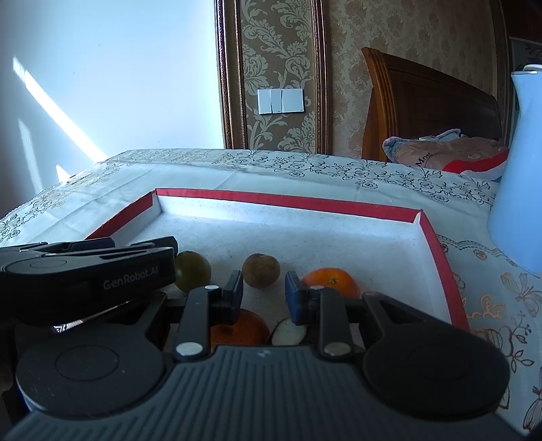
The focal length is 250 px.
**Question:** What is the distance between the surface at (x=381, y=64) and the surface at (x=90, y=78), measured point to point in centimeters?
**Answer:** 114.8 centimeters.

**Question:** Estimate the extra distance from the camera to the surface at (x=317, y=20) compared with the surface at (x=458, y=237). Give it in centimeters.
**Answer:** 49.4 centimeters.

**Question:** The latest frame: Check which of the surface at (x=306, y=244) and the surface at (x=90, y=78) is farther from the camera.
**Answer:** The surface at (x=90, y=78).

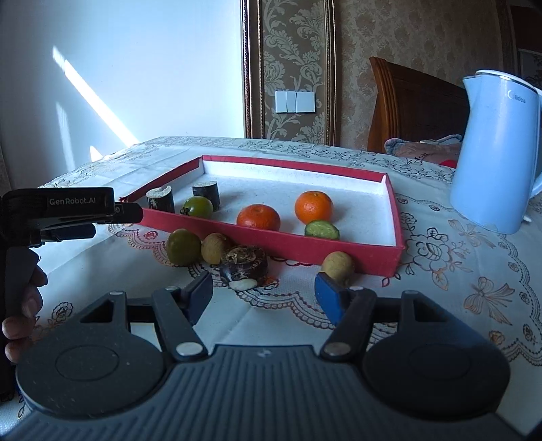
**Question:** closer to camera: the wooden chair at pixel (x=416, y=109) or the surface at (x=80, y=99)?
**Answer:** The surface at (x=80, y=99).

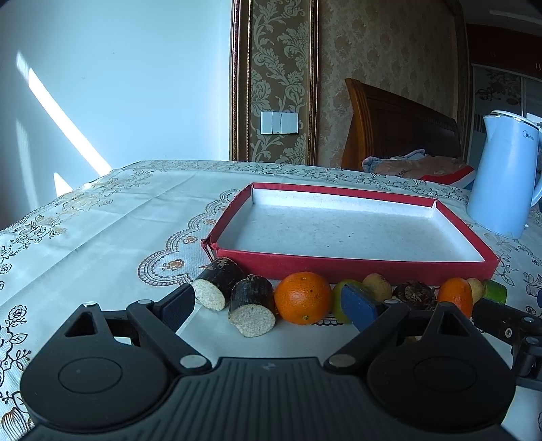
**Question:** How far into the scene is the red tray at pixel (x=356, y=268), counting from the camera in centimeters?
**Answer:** 20.8 centimeters.

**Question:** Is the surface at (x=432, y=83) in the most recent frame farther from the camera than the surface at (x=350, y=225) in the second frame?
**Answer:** Yep.

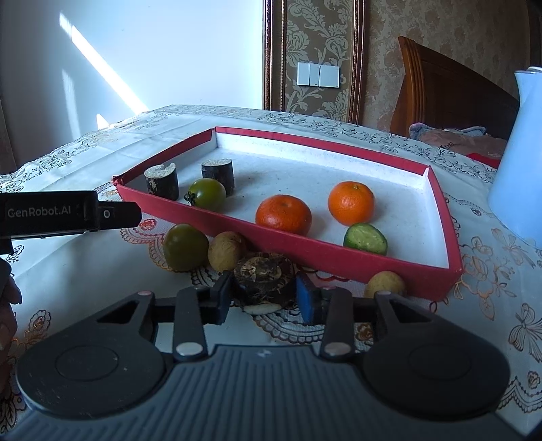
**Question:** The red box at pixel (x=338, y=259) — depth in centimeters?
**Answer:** 16.0 centimeters.

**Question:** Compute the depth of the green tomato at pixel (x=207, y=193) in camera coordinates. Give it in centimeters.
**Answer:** 22.0 centimeters.

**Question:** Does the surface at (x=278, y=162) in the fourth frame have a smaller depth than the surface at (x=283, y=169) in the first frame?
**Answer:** Yep.

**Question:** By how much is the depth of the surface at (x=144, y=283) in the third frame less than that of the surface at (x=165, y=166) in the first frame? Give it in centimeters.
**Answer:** 27.7 centimeters.

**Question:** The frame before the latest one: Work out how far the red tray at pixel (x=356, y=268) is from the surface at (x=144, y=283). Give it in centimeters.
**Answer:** 19.5 centimeters.

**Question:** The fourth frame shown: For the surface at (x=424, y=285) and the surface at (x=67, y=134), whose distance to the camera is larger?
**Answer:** The surface at (x=67, y=134).

